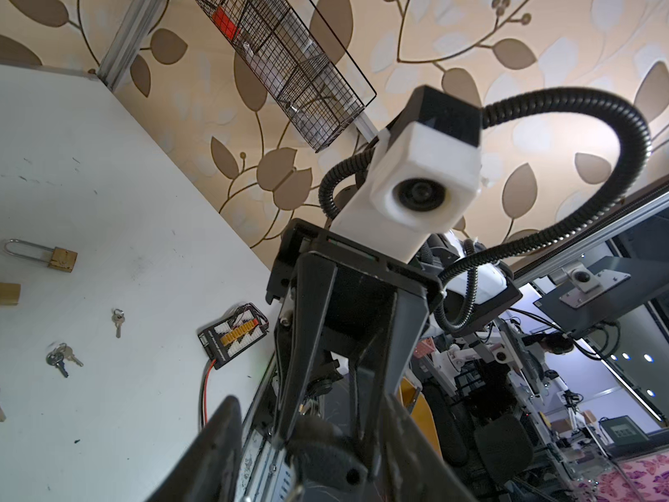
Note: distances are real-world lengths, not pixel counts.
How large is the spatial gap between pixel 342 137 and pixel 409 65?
0.193 m

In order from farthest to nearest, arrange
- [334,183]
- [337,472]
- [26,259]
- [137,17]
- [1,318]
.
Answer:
[137,17] > [26,259] > [1,318] > [334,183] > [337,472]

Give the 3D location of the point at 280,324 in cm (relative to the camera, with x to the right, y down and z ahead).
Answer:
(-3.3, 4.2, 16.9)

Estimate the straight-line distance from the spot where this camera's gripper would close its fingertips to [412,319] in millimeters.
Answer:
72

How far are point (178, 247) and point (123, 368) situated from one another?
244 mm

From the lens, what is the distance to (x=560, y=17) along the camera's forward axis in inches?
22.00

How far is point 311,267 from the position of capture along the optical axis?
14.4cm

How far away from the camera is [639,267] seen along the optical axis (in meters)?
0.642

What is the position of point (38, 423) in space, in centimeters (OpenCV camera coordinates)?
(-31.1, 16.9, 26.8)

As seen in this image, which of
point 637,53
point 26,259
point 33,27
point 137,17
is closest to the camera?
point 26,259

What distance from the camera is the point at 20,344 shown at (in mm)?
287

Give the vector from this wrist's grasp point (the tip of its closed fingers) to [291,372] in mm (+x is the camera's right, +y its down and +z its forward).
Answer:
(-10, -2, 25)

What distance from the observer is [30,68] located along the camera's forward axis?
1.610 ft

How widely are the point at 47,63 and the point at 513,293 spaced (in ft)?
3.179

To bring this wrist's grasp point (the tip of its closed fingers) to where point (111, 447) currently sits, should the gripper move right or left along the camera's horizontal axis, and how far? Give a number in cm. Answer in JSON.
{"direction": "left", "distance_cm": 25.2}

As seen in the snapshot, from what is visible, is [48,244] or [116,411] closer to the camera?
[116,411]

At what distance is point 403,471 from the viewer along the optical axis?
70 mm

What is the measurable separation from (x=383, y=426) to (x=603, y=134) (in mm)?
801

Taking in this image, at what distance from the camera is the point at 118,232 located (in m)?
0.454

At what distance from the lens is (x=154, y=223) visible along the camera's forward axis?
20.67 inches

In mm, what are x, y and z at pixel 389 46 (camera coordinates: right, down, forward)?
(114, -403, 600)

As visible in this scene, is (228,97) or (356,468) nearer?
(356,468)

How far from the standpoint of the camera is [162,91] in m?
0.685

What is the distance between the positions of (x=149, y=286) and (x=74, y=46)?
0.544 meters

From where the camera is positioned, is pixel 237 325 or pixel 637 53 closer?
pixel 237 325

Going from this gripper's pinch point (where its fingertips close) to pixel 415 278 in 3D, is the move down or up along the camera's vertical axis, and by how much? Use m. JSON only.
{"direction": "up", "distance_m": 0.035}

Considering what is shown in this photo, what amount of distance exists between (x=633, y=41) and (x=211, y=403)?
95.6 centimetres
